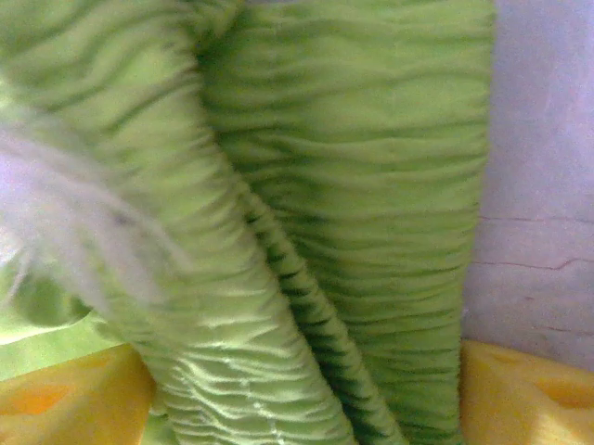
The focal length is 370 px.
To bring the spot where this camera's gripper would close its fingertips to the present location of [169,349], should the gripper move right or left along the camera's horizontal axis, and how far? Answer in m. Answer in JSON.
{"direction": "left", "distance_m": 0.027}

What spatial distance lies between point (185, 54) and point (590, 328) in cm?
9.5

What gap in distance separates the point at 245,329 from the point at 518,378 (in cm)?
5.3

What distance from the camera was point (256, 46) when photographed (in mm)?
69

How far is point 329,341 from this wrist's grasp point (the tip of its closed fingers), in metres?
0.02

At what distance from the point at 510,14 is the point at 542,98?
1.5 cm

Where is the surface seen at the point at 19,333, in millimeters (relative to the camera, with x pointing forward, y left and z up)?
(98, 74, -30)

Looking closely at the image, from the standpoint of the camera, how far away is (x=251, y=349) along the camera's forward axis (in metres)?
0.07

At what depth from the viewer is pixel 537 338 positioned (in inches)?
3.20

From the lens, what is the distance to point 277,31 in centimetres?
6.9

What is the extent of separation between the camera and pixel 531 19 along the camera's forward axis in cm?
6.0

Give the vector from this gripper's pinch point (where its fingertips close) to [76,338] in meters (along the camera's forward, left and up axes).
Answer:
(0.010, 0.063, 0.002)

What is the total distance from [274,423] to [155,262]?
4.1 cm

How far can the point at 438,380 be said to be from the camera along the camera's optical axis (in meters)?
0.08

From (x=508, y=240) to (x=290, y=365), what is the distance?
5.1cm

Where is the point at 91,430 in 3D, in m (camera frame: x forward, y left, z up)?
(0.068, 0.038, -0.039)

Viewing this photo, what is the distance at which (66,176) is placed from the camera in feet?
0.21

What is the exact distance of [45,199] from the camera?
2.72 inches

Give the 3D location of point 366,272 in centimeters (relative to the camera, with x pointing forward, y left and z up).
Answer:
(7.6, -1.5, -1.0)

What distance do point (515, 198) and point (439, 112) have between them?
0.02m

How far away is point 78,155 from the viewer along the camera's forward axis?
6.1cm
